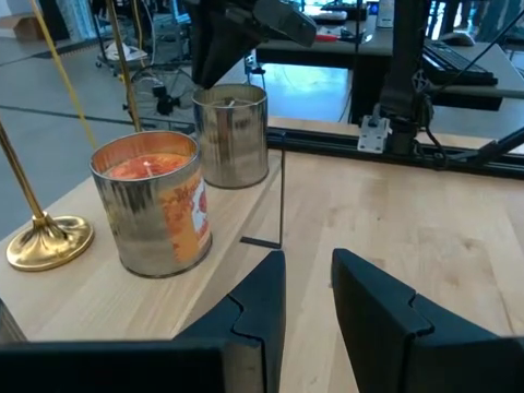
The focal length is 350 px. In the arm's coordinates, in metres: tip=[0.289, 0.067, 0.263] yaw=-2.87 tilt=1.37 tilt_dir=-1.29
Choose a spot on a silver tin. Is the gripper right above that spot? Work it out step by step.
Silver tin: at (156, 203)
Where the gripper would land: below the picture
Gap right in the picture: about -0.088 m
Gap up in the picture: about 0.114 m
Picture right, in the arm's axes = (cos(yaw), sin(yaw)) = (cos(-2.87), sin(-2.87)) = (-0.963, -0.268)
Picture up, in the arm's axes = (-sin(yaw), cos(yaw)) = (0.268, -0.963)
Move = gap right * picture right + gap up * picture up = -0.088 * (-0.963, -0.268) + 0.114 * (0.268, -0.963) = (0.115, -0.086) m
Target = tip + move = (0.289, 0.067) + (0.115, -0.086) = (0.404, -0.019) m
Length of the move = sqrt(0.115^2 + (-0.086)^2) = 0.144 m
Lined up (within 0.02 m)? 0.144 >= 0.02, so no
